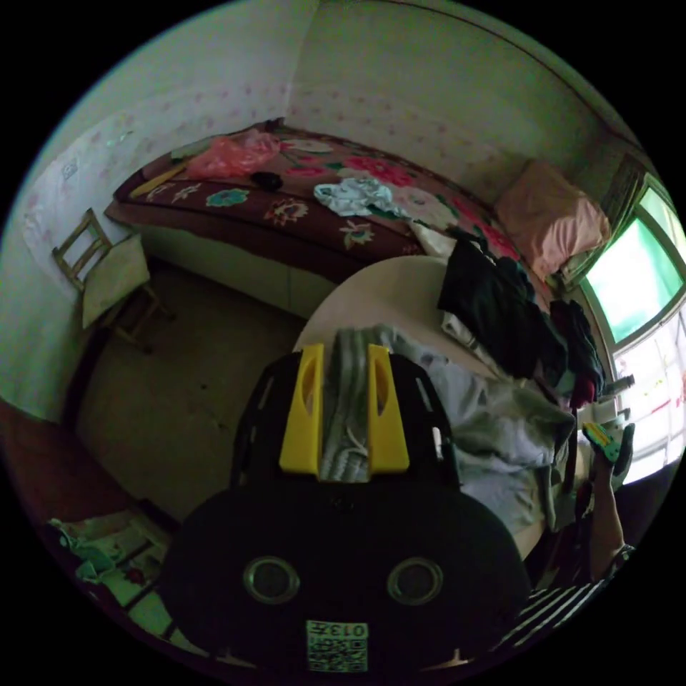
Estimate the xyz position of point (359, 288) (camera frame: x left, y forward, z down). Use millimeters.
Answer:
(-28, 420, -132)

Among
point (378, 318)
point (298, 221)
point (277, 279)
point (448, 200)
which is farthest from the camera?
point (448, 200)

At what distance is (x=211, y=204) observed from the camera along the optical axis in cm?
51.7

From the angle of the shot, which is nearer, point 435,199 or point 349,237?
point 349,237

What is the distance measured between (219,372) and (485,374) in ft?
3.77

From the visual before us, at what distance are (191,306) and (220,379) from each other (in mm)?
520

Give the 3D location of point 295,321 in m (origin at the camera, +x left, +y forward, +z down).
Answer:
(0.296, 1.126, -0.161)

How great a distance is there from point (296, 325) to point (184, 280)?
2.908 feet

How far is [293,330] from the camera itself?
1.11 metres

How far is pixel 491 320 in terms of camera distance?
392 millimetres

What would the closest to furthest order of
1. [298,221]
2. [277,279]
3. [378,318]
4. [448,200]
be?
[378,318] < [298,221] < [277,279] < [448,200]

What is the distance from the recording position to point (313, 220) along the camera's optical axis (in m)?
0.56

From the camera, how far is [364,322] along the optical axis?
388 mm

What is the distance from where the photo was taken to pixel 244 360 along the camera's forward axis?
997 millimetres

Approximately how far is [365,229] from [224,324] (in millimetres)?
919

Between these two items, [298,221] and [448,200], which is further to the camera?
[448,200]

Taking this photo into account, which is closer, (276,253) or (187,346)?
(276,253)

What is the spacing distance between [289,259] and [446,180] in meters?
1.97

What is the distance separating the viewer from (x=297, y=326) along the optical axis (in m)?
1.12

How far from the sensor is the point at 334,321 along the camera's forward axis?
37.2cm

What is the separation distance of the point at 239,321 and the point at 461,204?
1.79 m

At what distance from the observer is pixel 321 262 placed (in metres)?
0.61

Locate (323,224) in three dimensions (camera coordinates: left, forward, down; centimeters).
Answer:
(7.5, 56.4, -39.7)
